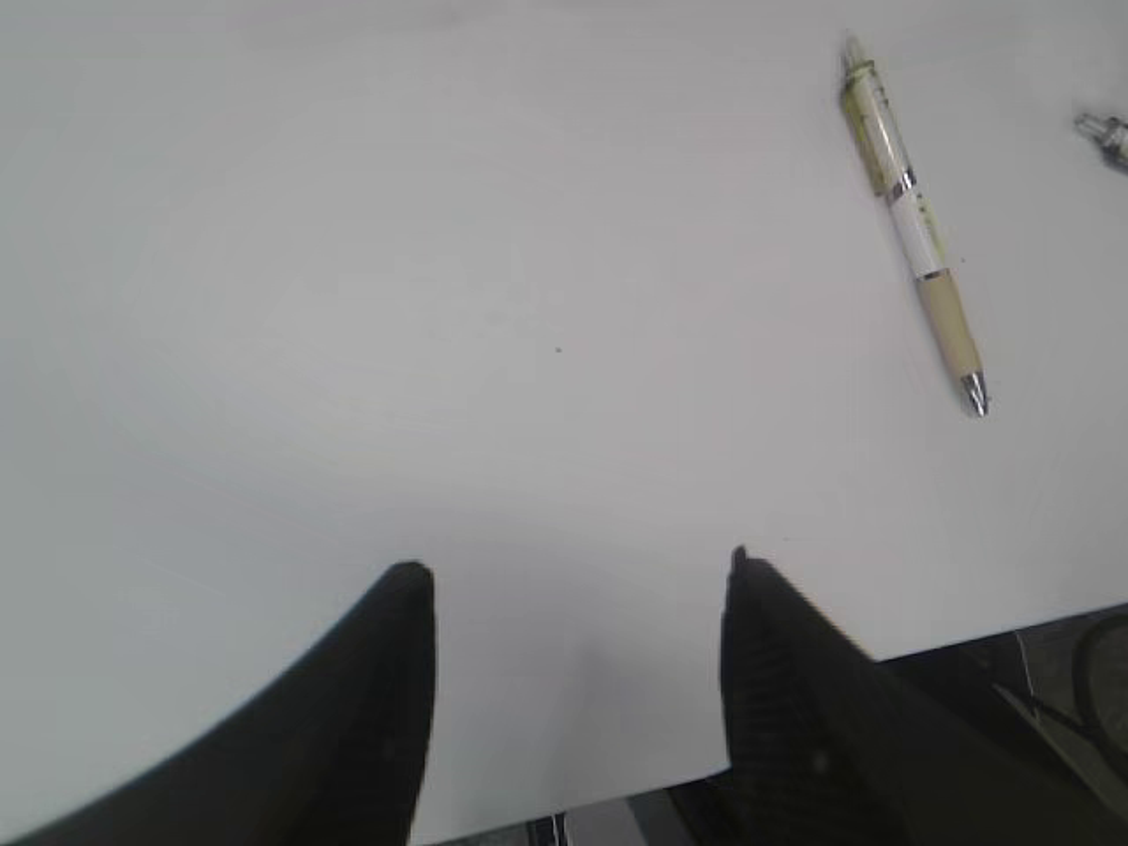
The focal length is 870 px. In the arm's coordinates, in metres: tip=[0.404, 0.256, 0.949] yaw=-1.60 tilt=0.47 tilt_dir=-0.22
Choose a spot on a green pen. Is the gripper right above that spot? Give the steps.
Green pen: pixel (915, 219)
Going straight down, the gripper lands at: (522, 532)
Error right in the picture ≈ 0.143 m
Error up in the picture ≈ 0.115 m
Picture right, in the arm's axes = (cos(yaw), sin(yaw)) = (cos(-1.60), sin(-1.60)) = (-0.029, -1.000)
Picture up, in the arm's axes = (-sin(yaw), cos(yaw)) = (1.000, -0.029)
Move = error right · picture right + error up · picture up = 0.143 · (-0.029, -1.000) + 0.115 · (1.000, -0.029) = (0.111, -0.146) m
New position = tip + move = (0.404, 0.256) + (0.111, -0.146) = (0.515, 0.110) m
Length of the move = √(0.111² + (-0.146)²) = 0.183 m
Lined up (within 0.02 m)? 0.183 ≥ 0.02, so no
